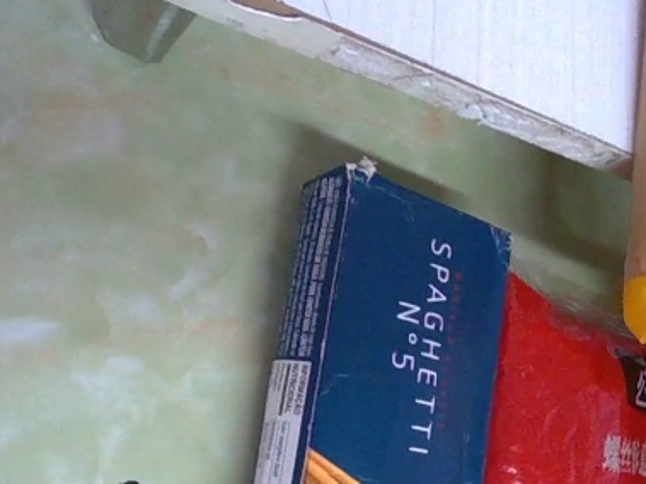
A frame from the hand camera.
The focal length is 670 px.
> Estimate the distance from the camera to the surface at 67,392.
17.9 cm
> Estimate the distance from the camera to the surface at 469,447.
21.1 cm
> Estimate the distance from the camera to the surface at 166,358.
19.6 cm
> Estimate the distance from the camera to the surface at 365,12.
17.3 cm
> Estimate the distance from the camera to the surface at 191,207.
20.9 cm
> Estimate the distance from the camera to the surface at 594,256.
31.5 cm
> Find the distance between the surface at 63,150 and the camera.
19.1 cm
